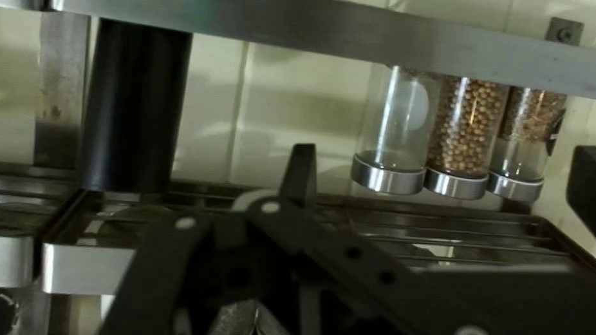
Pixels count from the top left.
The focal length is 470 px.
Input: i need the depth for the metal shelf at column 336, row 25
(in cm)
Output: Roughly 21.1 cm.
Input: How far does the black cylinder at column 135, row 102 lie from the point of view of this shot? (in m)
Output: About 0.203 m from the camera.
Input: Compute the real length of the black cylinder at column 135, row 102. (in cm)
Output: It measures roughly 7.1 cm.
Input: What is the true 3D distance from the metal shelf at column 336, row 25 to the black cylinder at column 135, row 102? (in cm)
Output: Best guess: 9.3 cm.
